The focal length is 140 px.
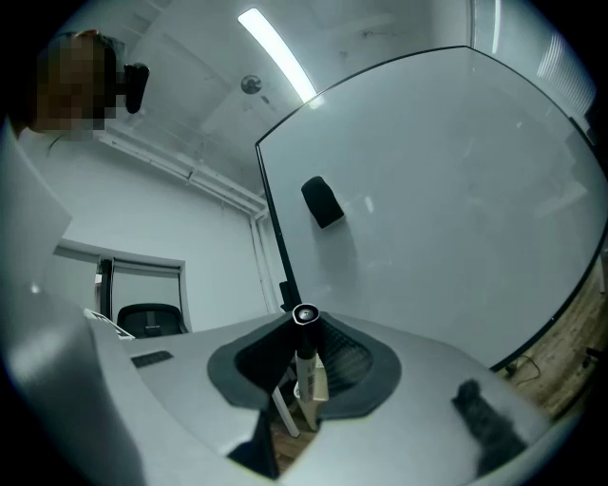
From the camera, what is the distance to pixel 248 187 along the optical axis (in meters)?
2.734

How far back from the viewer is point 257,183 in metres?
2.771

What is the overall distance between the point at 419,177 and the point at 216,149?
2740 millimetres

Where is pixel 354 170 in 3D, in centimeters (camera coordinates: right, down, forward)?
(10.3, -15.4, 27.8)

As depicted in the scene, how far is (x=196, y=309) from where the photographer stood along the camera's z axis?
3.735ft

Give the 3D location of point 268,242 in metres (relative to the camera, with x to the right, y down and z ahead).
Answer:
(-0.700, -0.004, 2.593)

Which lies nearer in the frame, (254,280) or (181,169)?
(181,169)

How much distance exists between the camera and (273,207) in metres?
0.386

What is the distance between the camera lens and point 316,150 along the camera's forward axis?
1.116 ft

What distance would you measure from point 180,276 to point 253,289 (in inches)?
38.57

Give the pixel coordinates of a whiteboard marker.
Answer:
(305,365)

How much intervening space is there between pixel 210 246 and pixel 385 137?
6.556 ft

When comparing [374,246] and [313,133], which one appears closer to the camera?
[374,246]

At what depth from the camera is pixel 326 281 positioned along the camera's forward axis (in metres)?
0.271

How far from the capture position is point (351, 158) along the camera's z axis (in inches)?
11.29

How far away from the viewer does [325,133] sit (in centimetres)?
33.7

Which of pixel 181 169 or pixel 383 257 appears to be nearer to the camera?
pixel 383 257

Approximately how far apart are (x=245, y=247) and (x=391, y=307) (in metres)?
2.318
